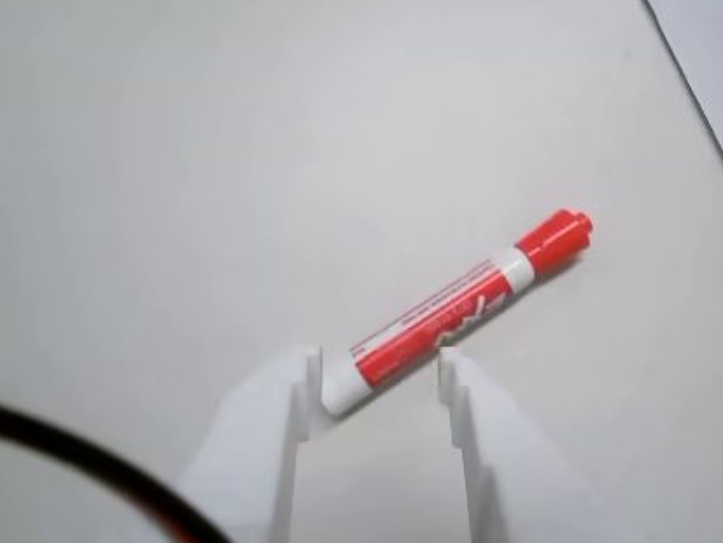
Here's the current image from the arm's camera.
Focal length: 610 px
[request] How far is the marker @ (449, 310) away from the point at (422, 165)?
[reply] 6.0 centimetres
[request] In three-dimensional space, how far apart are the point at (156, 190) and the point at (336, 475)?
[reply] 13.3 centimetres
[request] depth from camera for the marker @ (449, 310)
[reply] 22.1 centimetres
